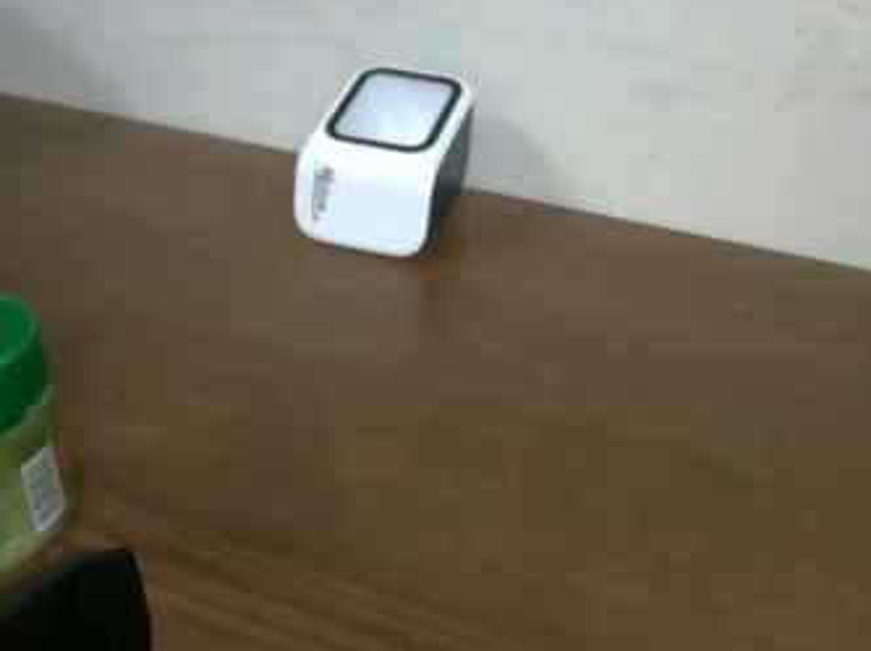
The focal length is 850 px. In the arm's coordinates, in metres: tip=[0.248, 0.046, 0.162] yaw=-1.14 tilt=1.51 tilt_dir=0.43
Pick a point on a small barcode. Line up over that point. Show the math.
Small barcode: pixel (40, 477)
Where the gripper would land: below the picture
Gap right in the picture ≈ -0.163 m
Gap up in the picture ≈ 0.161 m
Picture right, in the arm's axes = (cos(yaw), sin(yaw)) = (cos(-1.14), sin(-1.14)) = (0.418, -0.909)
Picture up, in the arm's axes = (-sin(yaw), cos(yaw)) = (0.909, 0.418)
Move = gap right × picture right + gap up × picture up = -0.163 × (0.418, -0.909) + 0.161 × (0.909, 0.418) = (0.078, 0.215) m
Goal = tip + move = (0.248, 0.046) + (0.078, 0.215) = (0.326, 0.261) m
Distance to move = √(0.078² + 0.215²) = 0.229 m
Lined up to begin with (within 0.02 m)? 0.229 ≥ 0.02, so no
